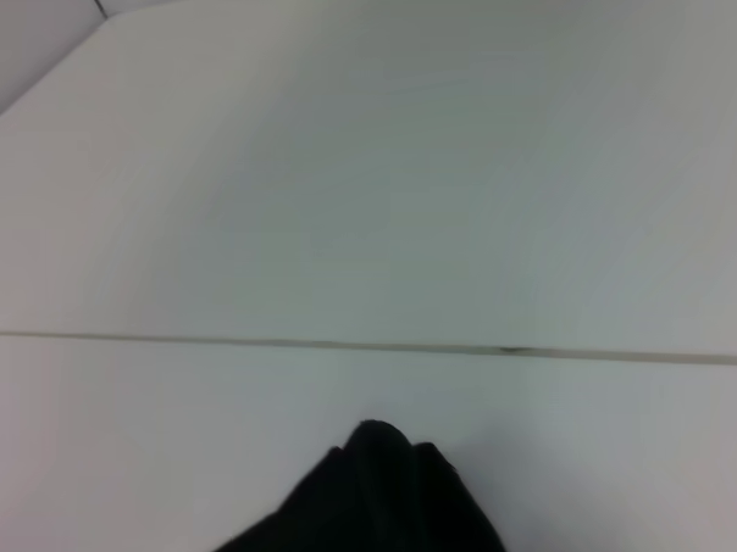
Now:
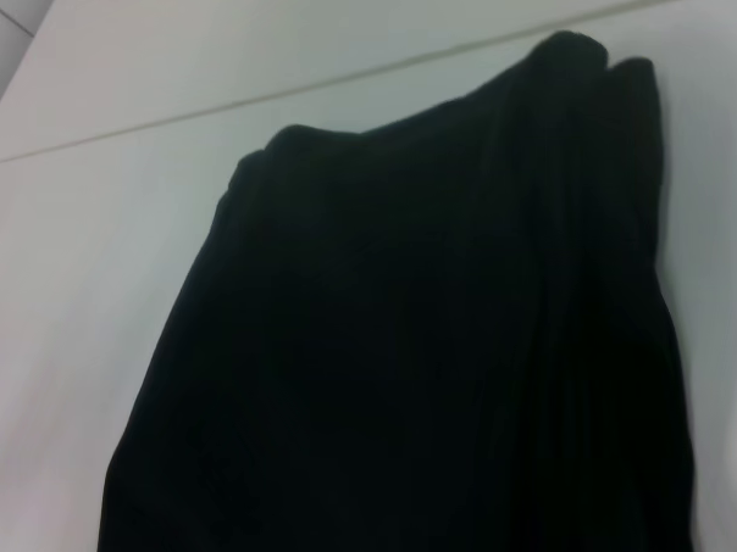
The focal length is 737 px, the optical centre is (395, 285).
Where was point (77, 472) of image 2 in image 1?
out of view
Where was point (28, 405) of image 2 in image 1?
out of view
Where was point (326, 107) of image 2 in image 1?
[182, 363]
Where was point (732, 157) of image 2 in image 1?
[537, 518]
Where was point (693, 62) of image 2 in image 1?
[515, 415]
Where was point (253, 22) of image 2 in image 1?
[132, 258]
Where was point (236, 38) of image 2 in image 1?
[110, 268]
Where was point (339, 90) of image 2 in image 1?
[199, 349]
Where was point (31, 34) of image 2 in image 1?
out of view
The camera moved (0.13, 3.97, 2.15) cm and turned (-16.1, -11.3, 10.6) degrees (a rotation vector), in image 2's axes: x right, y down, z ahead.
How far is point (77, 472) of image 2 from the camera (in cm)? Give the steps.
Match in image 1: out of view, so can't triangulate
Depth ≈ 41.6 cm
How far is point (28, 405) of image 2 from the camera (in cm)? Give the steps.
Match in image 1: out of view, so can't triangulate
Depth ≈ 47.9 cm
